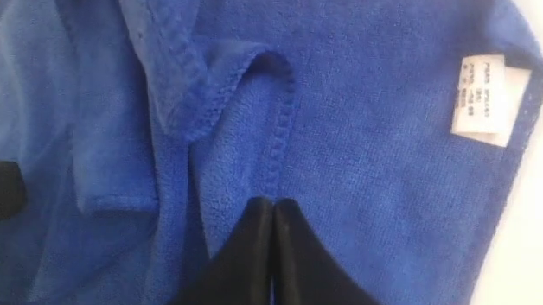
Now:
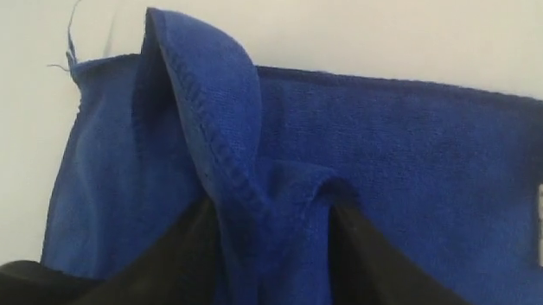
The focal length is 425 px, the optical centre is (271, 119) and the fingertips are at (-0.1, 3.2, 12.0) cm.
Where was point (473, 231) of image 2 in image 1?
[396, 103]
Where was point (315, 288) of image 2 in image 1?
[245, 158]
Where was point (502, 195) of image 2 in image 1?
[429, 69]
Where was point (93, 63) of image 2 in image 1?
out of view
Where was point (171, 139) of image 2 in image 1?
[100, 11]
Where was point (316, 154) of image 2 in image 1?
[255, 33]
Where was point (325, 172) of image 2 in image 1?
[260, 46]
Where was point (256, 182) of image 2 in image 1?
[193, 47]
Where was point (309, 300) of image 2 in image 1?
[238, 169]
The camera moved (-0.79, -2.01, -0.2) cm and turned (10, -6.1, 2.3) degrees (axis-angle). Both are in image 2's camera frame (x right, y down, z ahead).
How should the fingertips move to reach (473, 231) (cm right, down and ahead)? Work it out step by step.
In image 1: (396, 103)
Lens distortion: small
Corrected for the turn = (396, 103) rotated by (-10, 6.1, -2.3) degrees = (449, 172)
Parallax in y = 172 - 231 = -59 px
Pixels from centre = 172 - 119 = 53 px
Depth = (focal length × move down - pixels from centre × move ahead) / parallax = (425 × (-2.01) - 53 × (-0.2)) / (-59) = (-854.25 - (-10.6)) / (-59) = -843.65 / (-59) = 14.3 cm
Right of the camera = (x - centre x) × depth / focal length = (473 - 271) × 14.3 / 425 = 6.8 cm
Down from the camera = (y - centre y) × depth / focal length = (231 - 119) × 14.3 / 425 = 3.8 cm
Offset = (right, down, depth) - fingertips = (6.8, 3.8, 14.3) - (-0.1, 3.2, 12.0) = (6.9, 0.6, 2.3) cm
Between the fingers? no
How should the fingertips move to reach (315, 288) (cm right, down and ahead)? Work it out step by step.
In image 1: (245, 158)
Lens distortion: small
Corrected for the turn = (245, 158) rotated by (-10, 6.1, -2.3) degrees = (293, 235)
Parallax in y = 235 - 288 = -53 px
Pixels from centre = 235 - 119 = 116 px
Depth = (focal length × move down - pixels from centre × move ahead) / parallax = (425 × (-2.01) - 116 × (-0.2)) / (-53) = (-854.25 - (-23.2)) / (-53) = -831.05 / (-53) = 15.7 cm
Right of the camera = (x - centre x) × depth / focal length = (315 - 271) × 15.7 / 425 = 1.6 cm
Down from the camera = (y - centre y) × depth / focal length = (288 - 119) × 15.7 / 425 = 6.2 cm
Offset = (right, down, depth) - fingertips = (1.6, 6.2, 15.7) - (-0.1, 3.2, 12.0) = (1.7, 3.0, 3.7) cm
Between the fingers? no
